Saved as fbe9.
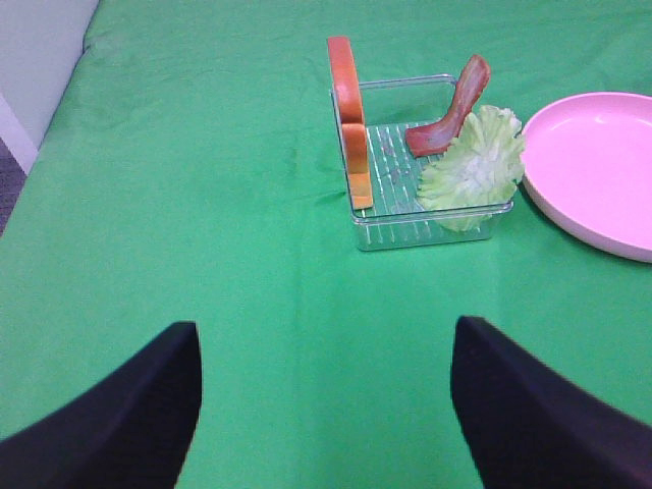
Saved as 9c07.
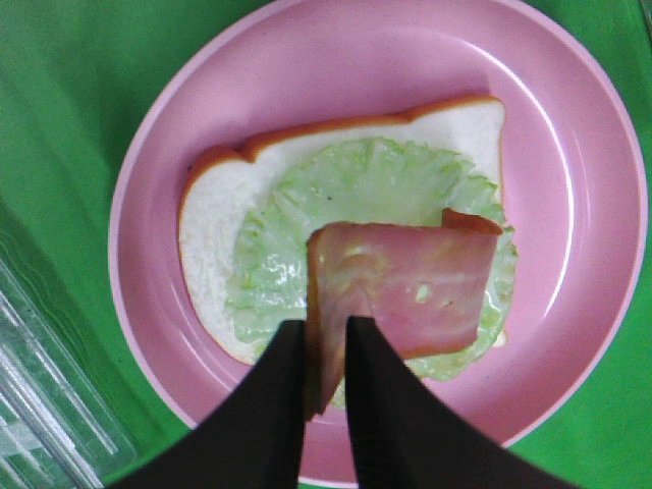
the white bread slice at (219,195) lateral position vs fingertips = left 3.8cm
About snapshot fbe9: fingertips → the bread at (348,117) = 30.2cm
